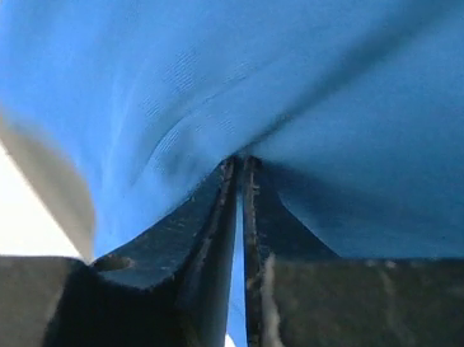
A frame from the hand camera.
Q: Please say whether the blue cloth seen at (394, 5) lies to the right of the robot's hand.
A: Yes.
